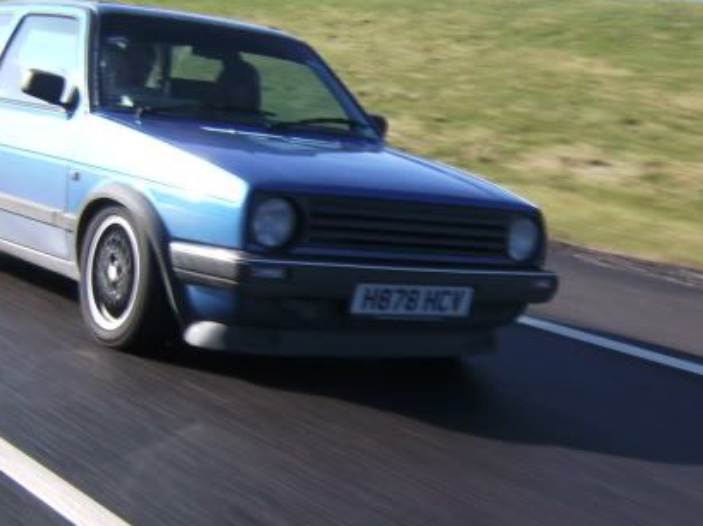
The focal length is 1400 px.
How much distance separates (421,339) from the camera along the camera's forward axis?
19.2 feet

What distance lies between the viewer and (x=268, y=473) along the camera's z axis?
4599 mm

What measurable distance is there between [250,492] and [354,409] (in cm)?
122

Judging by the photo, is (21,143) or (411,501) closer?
(411,501)

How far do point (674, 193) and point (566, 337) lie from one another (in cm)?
830

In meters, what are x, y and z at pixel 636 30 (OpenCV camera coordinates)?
(6.20, -5.06, 30.43)

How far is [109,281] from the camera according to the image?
6236 mm

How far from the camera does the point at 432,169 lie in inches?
258

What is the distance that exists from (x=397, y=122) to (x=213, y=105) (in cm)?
1465

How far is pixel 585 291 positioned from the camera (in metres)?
9.10

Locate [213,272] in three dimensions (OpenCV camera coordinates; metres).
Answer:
(-0.54, 0.04, 5.54)

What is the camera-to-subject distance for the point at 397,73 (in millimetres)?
27216

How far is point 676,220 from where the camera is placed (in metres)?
13.5

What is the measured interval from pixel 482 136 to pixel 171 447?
49.7 ft

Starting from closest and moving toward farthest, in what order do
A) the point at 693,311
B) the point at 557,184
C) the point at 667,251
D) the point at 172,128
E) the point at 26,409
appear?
the point at 26,409, the point at 172,128, the point at 693,311, the point at 667,251, the point at 557,184

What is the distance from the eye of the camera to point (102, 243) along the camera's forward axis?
20.7ft

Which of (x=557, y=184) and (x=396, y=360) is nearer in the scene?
(x=396, y=360)

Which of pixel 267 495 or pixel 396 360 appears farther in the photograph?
pixel 396 360

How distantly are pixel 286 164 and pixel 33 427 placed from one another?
1.61 metres

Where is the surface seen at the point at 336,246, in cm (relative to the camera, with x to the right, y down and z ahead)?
(-6, -7, 565)

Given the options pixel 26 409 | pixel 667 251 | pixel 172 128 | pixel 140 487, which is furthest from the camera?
pixel 667 251

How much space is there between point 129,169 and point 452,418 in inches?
71.1

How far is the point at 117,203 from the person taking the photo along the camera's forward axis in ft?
20.3
